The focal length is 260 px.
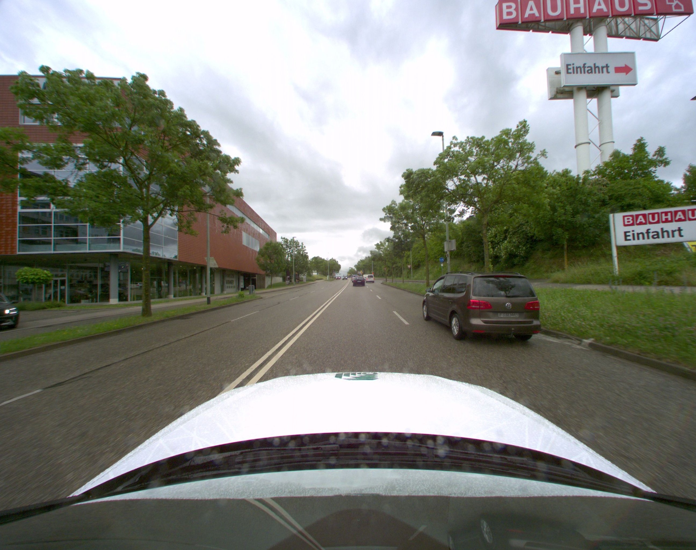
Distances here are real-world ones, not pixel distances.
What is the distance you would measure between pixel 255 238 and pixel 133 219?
5116 centimetres

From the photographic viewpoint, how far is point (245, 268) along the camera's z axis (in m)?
50.2

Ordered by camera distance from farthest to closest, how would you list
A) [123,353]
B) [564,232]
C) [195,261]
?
[195,261] > [564,232] > [123,353]

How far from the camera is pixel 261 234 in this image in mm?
63584

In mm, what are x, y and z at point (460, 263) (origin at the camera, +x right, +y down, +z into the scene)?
(15720, -1524, 38210)

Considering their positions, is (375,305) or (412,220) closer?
(375,305)

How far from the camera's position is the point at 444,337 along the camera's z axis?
6374mm

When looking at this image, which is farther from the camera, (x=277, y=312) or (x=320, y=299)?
(x=320, y=299)

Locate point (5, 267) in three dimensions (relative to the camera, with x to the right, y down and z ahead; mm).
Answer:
(-30262, -514, 22676)

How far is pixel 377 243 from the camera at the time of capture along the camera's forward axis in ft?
161

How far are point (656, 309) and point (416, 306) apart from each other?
7.75 meters

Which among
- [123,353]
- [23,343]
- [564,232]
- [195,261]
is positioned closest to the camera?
[123,353]

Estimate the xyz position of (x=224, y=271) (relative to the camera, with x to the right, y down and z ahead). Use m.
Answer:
(-21.47, -0.40, 43.51)

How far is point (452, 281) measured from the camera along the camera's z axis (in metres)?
6.74

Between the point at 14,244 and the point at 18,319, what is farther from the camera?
the point at 14,244

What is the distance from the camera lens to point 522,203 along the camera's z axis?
1210 centimetres

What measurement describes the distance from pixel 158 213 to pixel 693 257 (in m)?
22.7

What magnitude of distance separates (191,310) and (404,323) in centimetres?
1158

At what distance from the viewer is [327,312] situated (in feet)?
35.5

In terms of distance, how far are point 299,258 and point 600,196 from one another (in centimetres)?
4991

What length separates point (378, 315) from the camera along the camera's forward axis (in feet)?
31.9

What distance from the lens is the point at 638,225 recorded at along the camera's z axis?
1172cm

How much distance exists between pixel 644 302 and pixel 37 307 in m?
30.3
